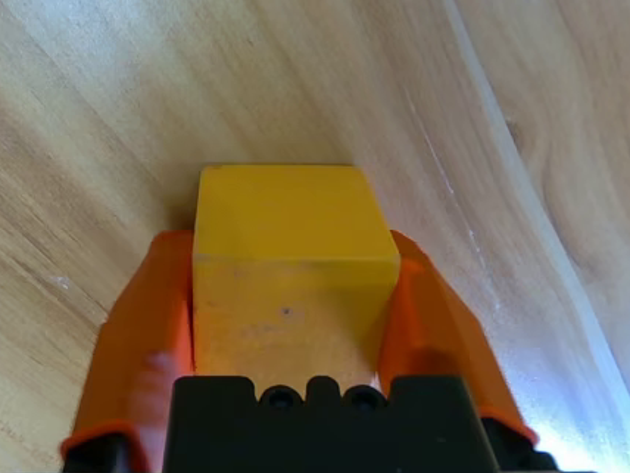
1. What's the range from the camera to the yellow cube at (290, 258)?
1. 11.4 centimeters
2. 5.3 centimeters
1
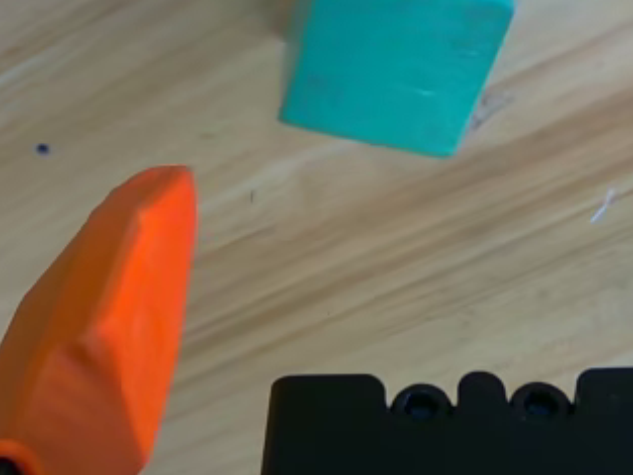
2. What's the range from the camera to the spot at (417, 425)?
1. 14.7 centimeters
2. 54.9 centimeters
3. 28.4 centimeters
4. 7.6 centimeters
4
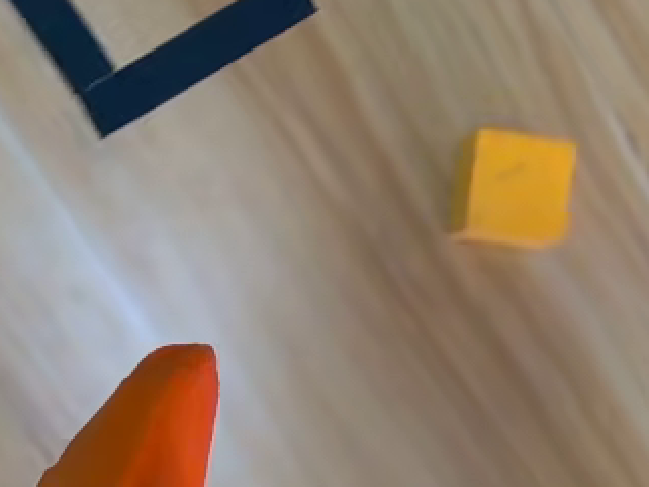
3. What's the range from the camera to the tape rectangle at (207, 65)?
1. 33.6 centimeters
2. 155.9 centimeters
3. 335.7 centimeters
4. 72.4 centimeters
1
